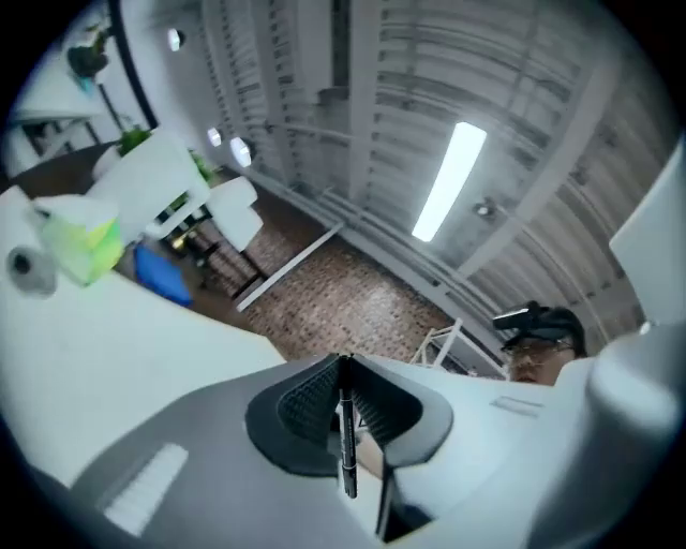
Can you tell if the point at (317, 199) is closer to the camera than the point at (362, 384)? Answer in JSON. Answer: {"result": false}
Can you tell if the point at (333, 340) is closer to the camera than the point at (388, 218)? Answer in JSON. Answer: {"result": true}
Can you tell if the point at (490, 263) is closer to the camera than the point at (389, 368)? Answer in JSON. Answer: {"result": false}
